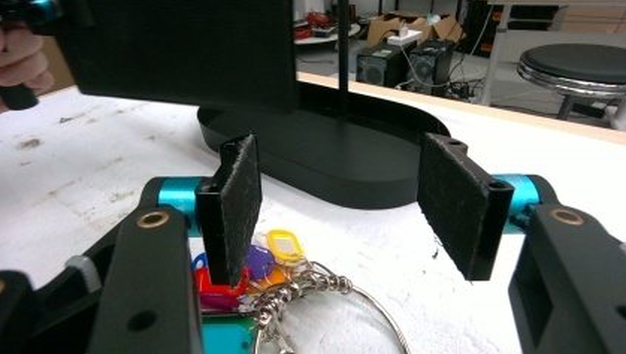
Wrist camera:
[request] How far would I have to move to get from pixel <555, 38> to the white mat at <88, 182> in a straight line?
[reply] Around 1.832m
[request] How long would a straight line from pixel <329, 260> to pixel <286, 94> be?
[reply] Around 0.121m
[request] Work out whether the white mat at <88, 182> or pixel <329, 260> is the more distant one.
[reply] The white mat at <88, 182>
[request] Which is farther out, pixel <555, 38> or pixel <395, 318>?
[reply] Pixel <555, 38>
